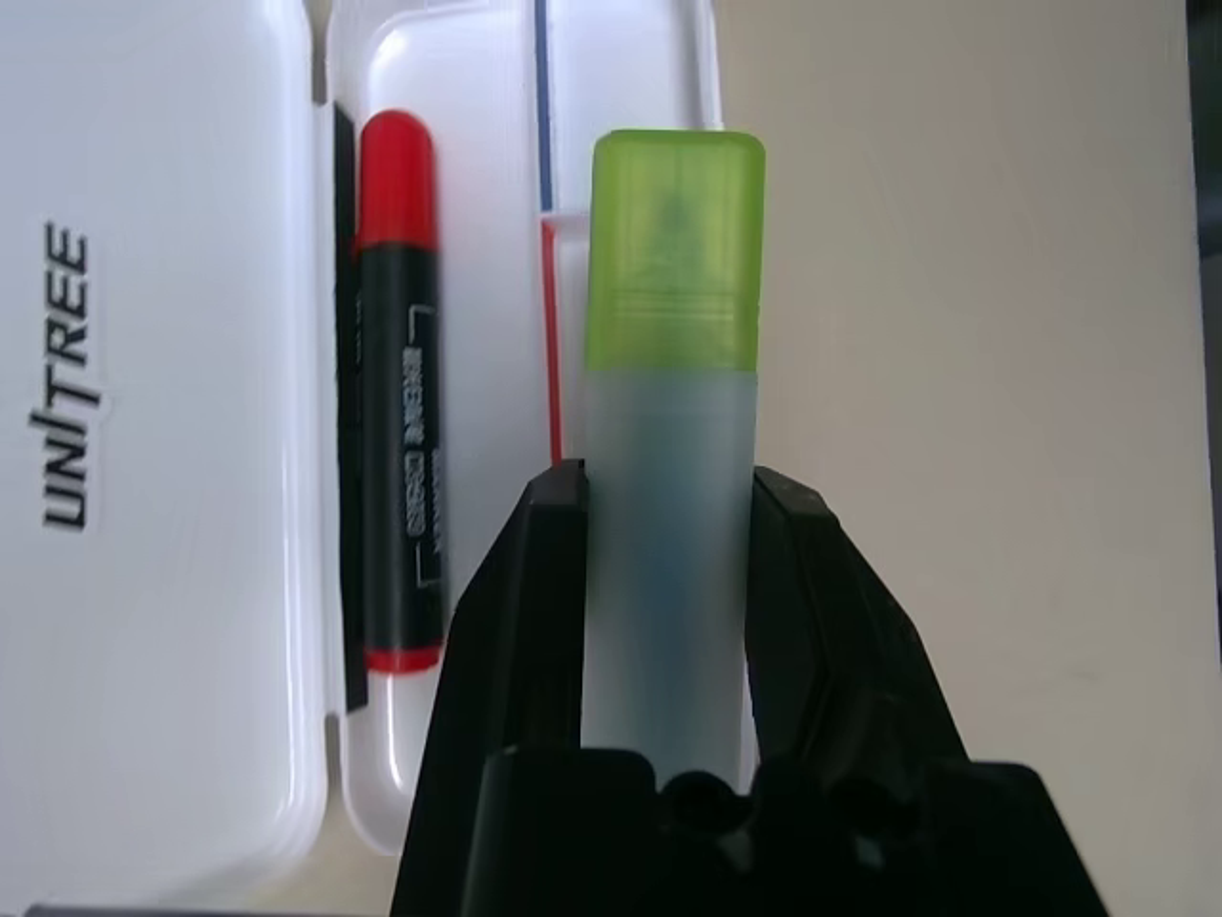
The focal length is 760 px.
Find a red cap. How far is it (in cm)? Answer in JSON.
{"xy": [396, 144], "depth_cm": 16.9}
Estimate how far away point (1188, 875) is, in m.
0.144
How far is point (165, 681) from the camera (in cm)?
14.0
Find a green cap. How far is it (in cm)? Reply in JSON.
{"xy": [676, 211], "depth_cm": 11.0}
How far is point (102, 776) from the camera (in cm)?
13.0
